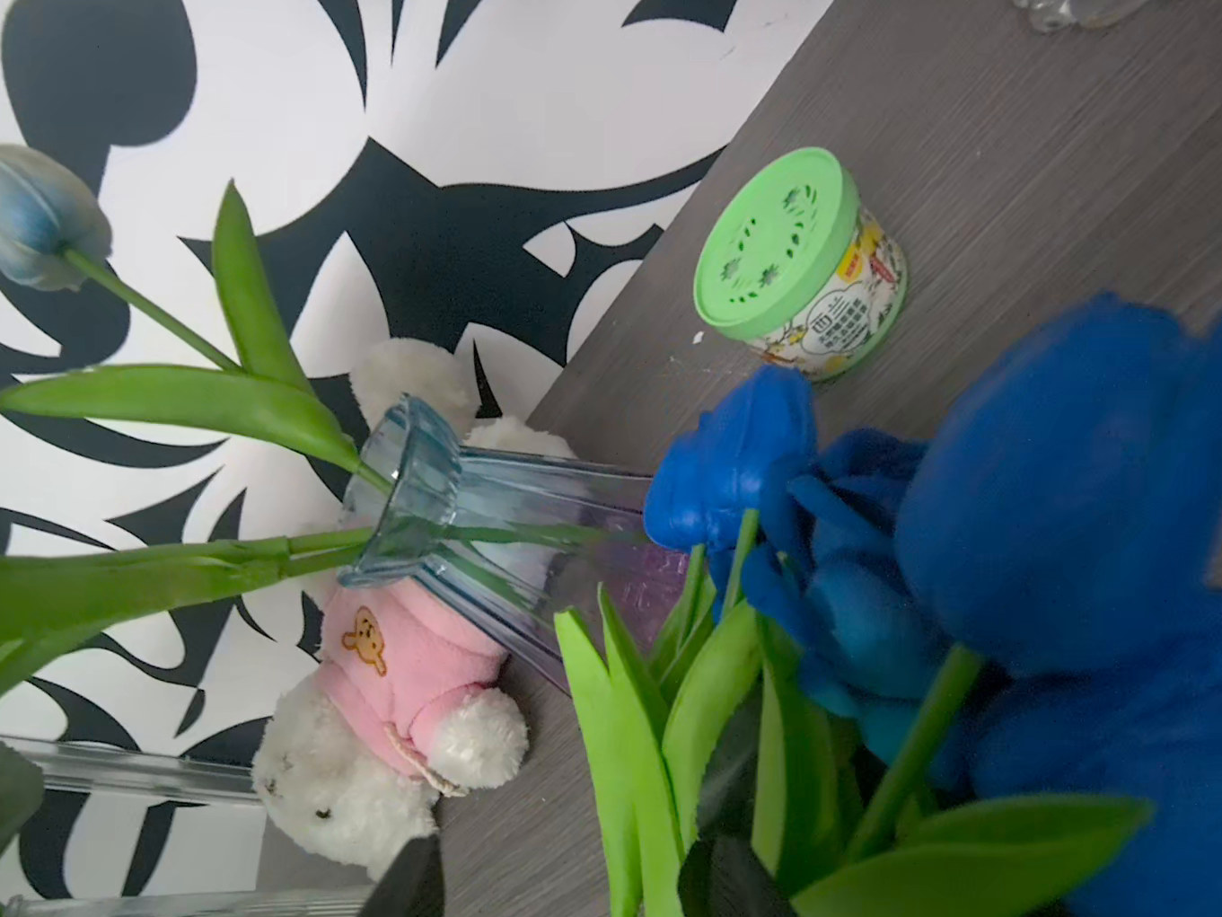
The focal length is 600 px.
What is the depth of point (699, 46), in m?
0.35
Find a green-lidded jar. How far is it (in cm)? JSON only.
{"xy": [803, 272], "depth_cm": 20.6}
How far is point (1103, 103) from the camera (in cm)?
19.3
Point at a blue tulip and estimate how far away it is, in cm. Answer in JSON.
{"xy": [24, 208], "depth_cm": 18.6}
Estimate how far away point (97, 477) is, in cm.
46.6
